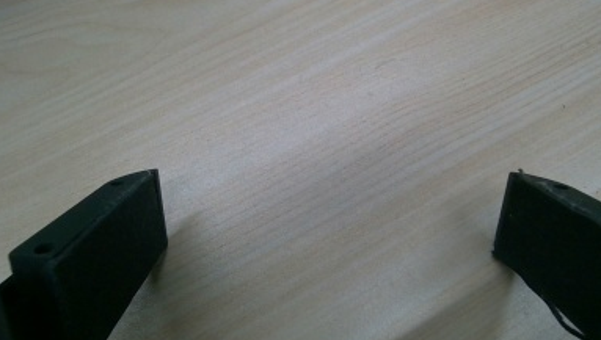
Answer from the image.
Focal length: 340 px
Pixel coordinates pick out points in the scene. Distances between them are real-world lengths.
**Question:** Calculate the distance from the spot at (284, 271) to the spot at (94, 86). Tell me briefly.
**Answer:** roughly 0.097 m

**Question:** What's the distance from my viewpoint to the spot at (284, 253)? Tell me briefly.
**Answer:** I'd estimate 0.099 m.

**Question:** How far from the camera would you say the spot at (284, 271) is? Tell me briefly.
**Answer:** Around 0.097 m.

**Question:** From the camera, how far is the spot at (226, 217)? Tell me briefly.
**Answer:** I'd estimate 0.103 m.

